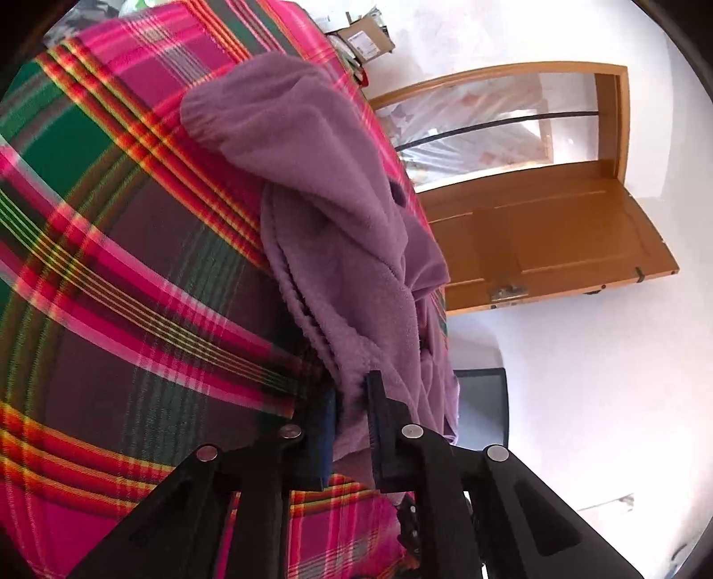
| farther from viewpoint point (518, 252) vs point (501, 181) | point (501, 181) |
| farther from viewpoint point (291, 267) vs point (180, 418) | point (291, 267) |
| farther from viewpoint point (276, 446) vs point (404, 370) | point (404, 370) |
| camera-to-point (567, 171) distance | 122 centimetres |
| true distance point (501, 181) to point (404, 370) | 180 centimetres |
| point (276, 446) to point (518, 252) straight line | 135 centimetres |
